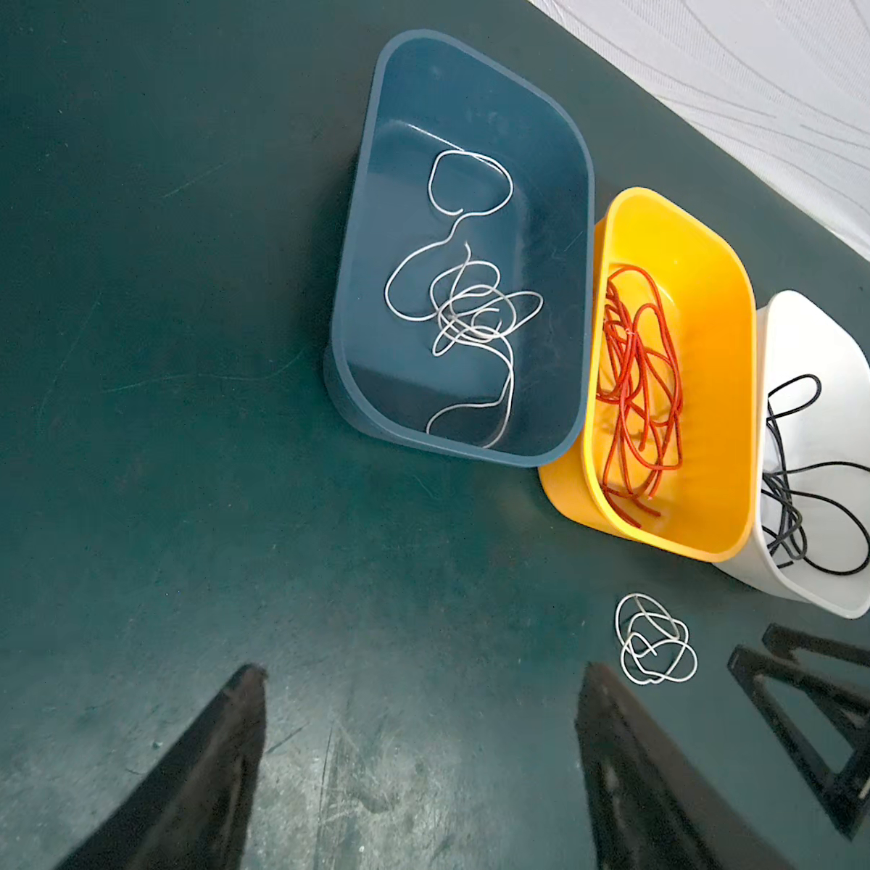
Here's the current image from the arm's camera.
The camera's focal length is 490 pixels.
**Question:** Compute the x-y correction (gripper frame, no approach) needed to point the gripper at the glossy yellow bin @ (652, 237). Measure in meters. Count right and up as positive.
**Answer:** 0.188, 0.035

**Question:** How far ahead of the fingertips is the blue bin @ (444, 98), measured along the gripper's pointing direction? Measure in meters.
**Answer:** 0.326

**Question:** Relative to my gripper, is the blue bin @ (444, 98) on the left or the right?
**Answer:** right

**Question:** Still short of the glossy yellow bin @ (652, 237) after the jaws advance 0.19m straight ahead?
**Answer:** Yes

